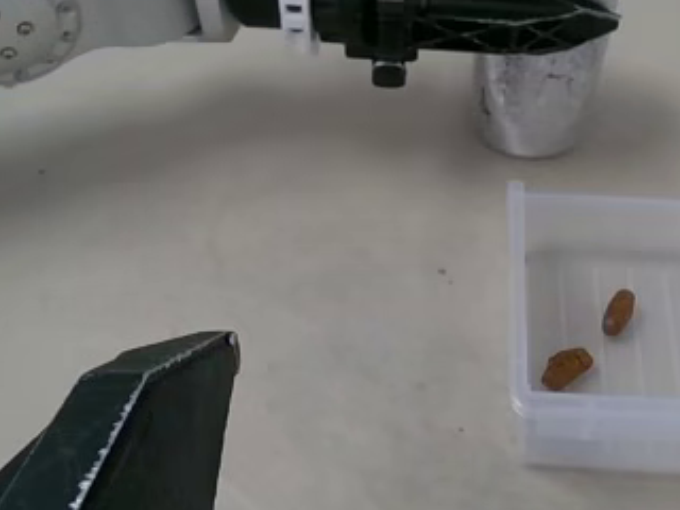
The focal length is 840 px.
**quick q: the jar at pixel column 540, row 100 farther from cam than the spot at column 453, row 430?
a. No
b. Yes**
b

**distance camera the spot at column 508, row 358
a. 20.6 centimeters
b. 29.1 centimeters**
b

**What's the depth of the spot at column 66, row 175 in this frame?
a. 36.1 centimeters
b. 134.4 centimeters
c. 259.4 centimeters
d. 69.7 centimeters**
a

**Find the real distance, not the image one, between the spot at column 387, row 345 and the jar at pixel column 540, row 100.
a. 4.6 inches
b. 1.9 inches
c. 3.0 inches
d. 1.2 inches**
a

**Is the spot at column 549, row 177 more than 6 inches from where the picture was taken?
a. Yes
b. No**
a

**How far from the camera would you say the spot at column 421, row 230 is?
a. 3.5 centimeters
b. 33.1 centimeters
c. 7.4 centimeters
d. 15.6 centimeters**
b

